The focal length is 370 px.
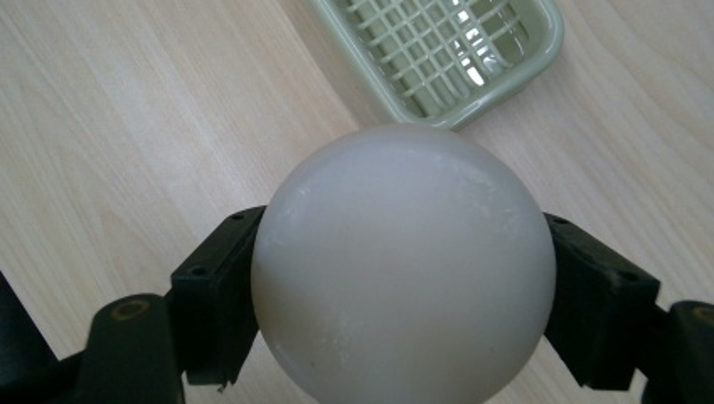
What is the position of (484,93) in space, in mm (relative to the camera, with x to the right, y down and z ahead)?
(55, -47, 158)

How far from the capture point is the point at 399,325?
0.073 m

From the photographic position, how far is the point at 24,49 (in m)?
0.198

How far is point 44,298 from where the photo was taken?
20.3 cm

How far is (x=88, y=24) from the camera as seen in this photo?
0.196m

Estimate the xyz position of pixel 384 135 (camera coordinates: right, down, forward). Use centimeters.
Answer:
(0.6, -1.4, 7.7)

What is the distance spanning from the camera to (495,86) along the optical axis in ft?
0.517

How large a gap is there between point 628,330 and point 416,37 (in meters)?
0.156

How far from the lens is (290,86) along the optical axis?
0.192 metres

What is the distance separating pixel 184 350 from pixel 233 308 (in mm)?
11

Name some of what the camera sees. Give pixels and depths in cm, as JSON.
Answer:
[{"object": "counter", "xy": [127, 127], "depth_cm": 19.7}, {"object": "pale green basket", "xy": [447, 54], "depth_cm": 18.0}, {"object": "white ball", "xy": [403, 266], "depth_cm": 7.2}]

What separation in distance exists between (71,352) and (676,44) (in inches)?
14.02

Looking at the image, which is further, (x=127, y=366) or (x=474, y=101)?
(x=474, y=101)

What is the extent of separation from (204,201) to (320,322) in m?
0.145

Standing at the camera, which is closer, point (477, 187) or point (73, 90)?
point (477, 187)

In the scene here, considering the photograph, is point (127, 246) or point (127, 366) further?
point (127, 246)

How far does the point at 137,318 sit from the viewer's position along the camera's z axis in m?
0.061

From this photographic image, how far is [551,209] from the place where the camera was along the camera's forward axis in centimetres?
18.7
